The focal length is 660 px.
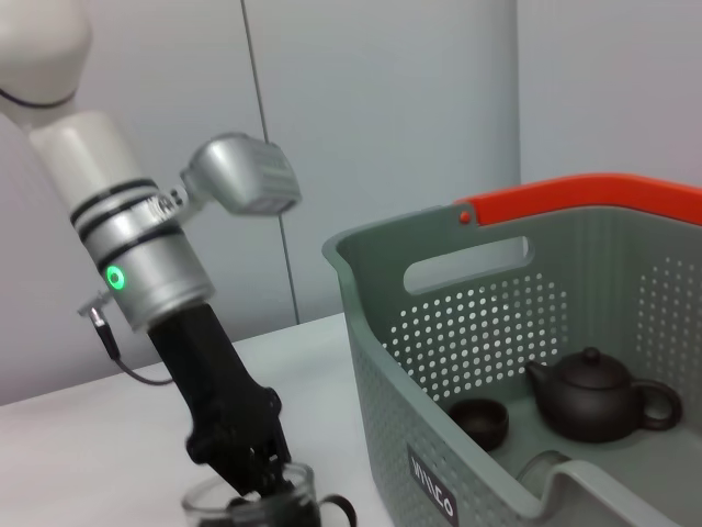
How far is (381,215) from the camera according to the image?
80.6 cm

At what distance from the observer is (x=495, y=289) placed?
0.53 metres

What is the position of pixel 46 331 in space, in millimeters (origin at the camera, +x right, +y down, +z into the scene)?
(-334, 68, 721)

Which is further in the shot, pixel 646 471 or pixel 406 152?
pixel 406 152

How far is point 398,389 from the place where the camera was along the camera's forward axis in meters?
0.34

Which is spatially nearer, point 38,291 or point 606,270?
point 606,270

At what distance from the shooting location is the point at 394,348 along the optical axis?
0.51 meters

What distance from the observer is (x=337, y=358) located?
0.70 metres

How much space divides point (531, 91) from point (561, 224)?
291 mm

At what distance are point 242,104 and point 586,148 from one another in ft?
1.20

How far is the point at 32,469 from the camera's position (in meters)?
0.58

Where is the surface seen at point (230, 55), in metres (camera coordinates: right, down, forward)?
(-0.130, -0.218, 0.688)

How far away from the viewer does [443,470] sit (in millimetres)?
320

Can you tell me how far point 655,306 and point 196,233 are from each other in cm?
47.0

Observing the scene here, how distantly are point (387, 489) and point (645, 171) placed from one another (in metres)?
0.39

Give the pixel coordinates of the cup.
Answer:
(250,504)

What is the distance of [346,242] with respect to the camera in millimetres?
460
